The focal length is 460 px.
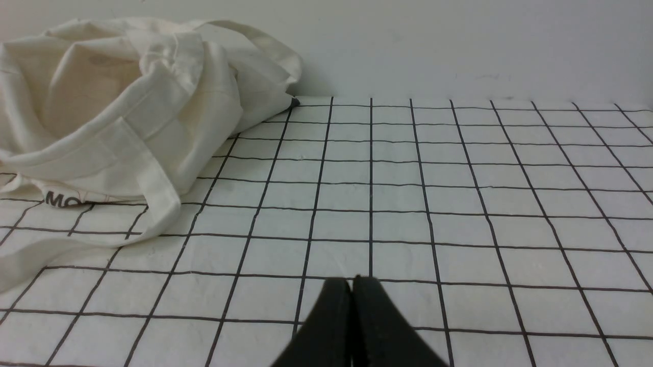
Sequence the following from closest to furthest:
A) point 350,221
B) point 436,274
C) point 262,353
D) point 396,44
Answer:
point 262,353
point 436,274
point 350,221
point 396,44

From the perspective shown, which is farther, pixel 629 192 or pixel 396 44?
pixel 396 44

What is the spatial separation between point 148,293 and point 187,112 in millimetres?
164

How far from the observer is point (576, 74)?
539 mm

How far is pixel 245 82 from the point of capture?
50.0cm

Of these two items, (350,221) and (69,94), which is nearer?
(350,221)

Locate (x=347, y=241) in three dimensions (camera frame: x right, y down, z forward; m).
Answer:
(0.009, 0.039, 0.365)

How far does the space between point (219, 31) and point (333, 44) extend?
0.14 meters

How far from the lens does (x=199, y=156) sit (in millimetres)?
414

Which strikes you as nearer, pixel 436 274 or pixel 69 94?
pixel 436 274

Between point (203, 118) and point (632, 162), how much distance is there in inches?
16.08

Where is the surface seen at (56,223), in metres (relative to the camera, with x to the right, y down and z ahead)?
(-0.231, 0.026, 0.384)

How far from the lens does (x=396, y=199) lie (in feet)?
1.34

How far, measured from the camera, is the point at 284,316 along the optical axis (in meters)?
0.31

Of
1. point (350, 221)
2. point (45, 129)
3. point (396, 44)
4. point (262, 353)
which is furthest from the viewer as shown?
point (396, 44)

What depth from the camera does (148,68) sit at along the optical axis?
393 millimetres

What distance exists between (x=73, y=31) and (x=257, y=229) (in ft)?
0.91

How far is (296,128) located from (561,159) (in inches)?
10.78

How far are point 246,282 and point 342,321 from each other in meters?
0.25

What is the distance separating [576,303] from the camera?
0.31 meters

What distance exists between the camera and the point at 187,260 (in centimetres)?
35.1

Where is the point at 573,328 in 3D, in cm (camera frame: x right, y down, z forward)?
(15.1, 8.7, 29.7)

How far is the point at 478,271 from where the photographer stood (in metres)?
0.34
